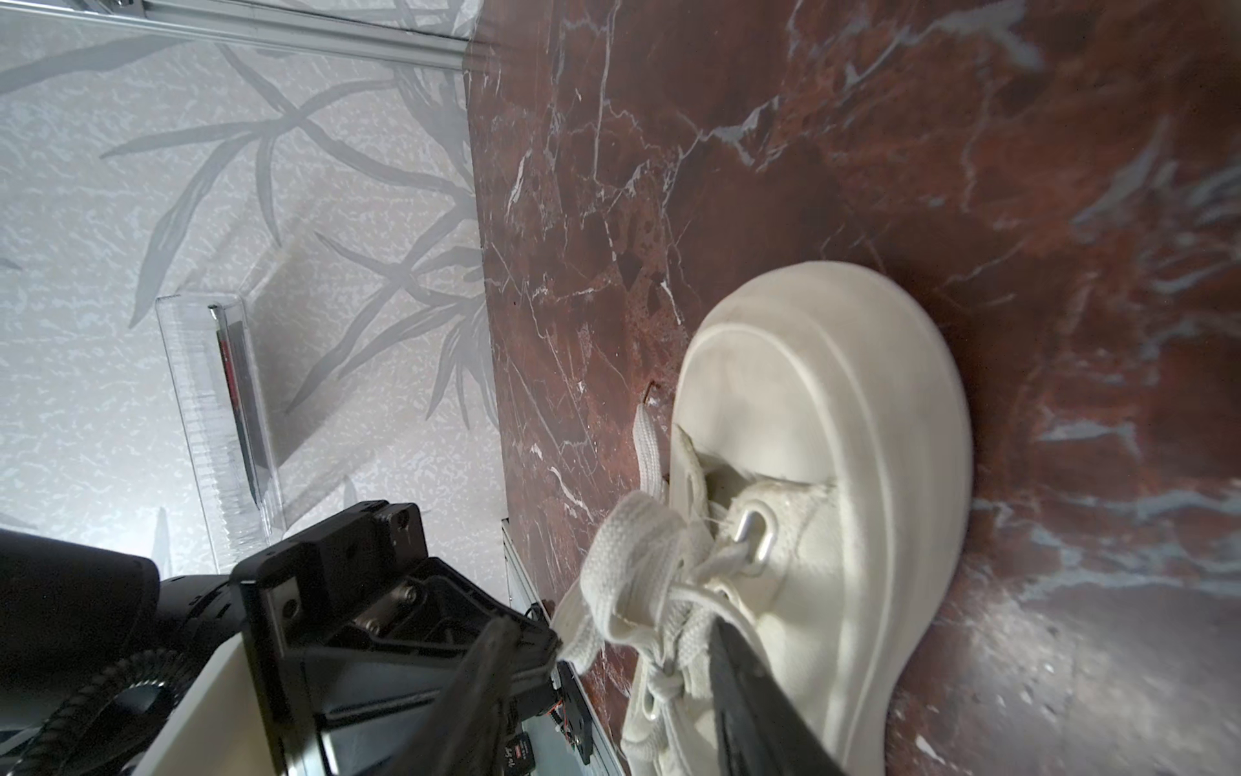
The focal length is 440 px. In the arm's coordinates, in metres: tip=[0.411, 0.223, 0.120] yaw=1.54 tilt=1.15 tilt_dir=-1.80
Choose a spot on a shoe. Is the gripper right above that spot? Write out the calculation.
Shoe: at (803, 537)
Going straight down, the gripper lands at: (802, 558)
Error right in the image ~ -0.001 m
Error up in the image ~ 0.006 m
Image right, in the arm's axes = (cos(yaw), sin(yaw)) = (cos(1.54), sin(1.54)) = (0.031, 1.000)
Image up, in the arm's axes = (-sin(yaw), cos(yaw)) = (-1.000, 0.031)
Move = error right * image right + error up * image up = -0.001 * (0.031, 1.000) + 0.006 * (-1.000, 0.031) = (-0.006, -0.001) m
Goal = tip + move = (0.411, 0.223) + (-0.006, -0.001) = (0.405, 0.222) m
Length of the move = sqrt((-0.006)**2 + (-0.001)**2) = 0.006 m
Lined up (within 0.02 m)? 0.006 < 0.02, so yes
